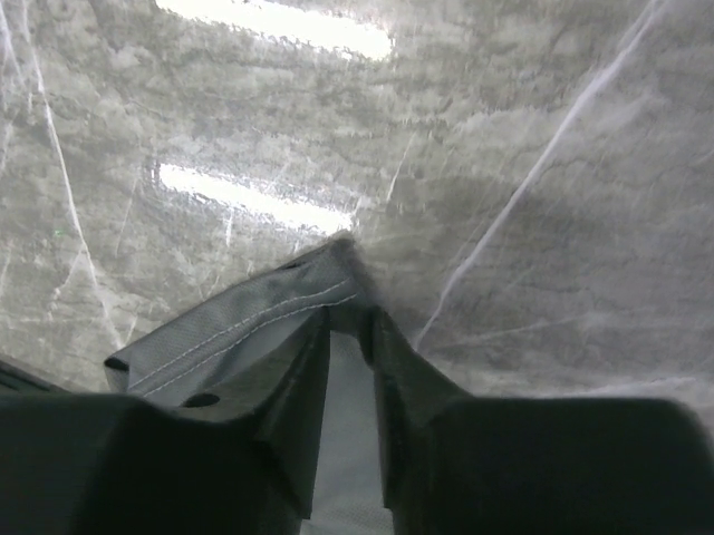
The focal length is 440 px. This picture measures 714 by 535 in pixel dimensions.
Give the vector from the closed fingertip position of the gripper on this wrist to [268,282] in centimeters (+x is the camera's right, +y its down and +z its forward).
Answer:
(-2.8, -1.2, 0.2)

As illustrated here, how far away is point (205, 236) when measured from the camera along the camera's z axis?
0.151m

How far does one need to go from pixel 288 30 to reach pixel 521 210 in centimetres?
8.0

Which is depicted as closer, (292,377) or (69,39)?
(292,377)

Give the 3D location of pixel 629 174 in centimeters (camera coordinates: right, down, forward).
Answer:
(6.8, -2.3, 11.1)

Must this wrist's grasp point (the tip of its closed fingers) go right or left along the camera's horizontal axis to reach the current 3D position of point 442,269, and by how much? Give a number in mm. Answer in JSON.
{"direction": "right", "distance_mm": 29}

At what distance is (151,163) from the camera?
144 millimetres

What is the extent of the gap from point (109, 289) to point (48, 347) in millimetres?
57

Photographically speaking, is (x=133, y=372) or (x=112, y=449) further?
(x=133, y=372)

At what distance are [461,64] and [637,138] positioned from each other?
4.8cm

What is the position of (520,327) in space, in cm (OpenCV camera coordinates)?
(4.8, 1.9, 13.7)

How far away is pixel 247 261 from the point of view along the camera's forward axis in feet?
0.496

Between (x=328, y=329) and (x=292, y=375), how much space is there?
2.14 inches

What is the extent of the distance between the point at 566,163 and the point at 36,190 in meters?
0.180

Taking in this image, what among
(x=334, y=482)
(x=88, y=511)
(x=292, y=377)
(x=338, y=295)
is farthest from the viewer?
(x=334, y=482)

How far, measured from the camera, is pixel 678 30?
9.7 cm

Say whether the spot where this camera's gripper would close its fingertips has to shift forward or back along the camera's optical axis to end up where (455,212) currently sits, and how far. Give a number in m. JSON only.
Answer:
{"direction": "back", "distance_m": 0.023}

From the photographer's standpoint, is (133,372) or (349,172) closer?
(349,172)

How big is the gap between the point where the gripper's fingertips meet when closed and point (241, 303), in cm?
4.0

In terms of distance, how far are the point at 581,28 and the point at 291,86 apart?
7.4 cm

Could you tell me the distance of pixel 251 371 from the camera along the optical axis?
0.092 meters

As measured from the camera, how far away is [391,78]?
115 millimetres

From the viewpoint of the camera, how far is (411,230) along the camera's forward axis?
0.433 ft

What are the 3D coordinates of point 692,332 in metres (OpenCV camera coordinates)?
(0.094, 0.019, 0.125)

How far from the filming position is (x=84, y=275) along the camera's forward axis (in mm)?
173

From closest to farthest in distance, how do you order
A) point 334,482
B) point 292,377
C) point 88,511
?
point 88,511, point 292,377, point 334,482

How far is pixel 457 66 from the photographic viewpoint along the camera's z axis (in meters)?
0.110
